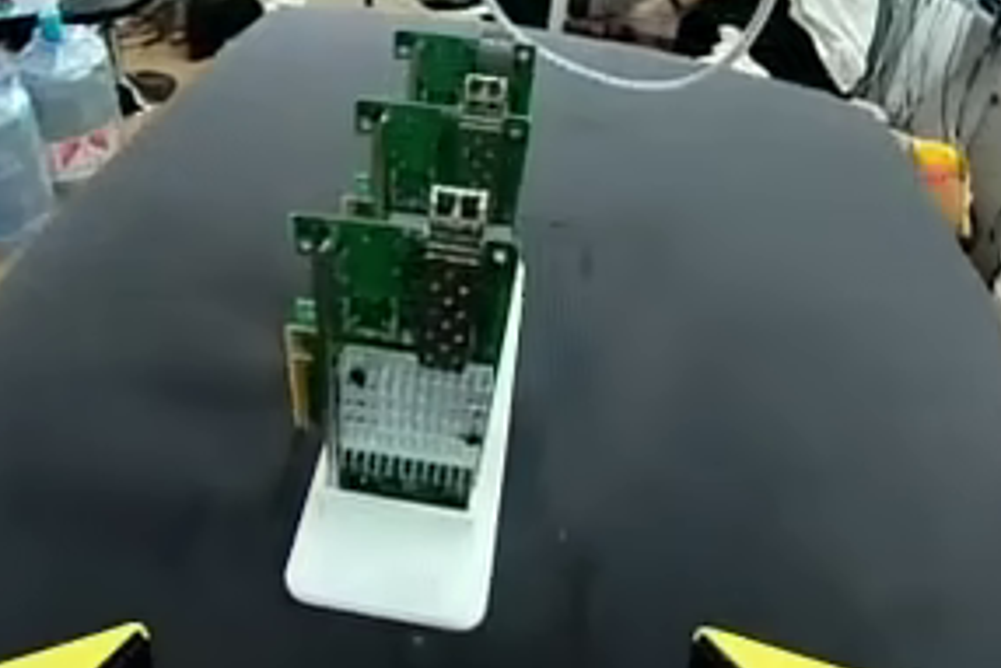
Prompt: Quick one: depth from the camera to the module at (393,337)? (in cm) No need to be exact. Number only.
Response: 22

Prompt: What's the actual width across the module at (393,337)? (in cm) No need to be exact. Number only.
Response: 6

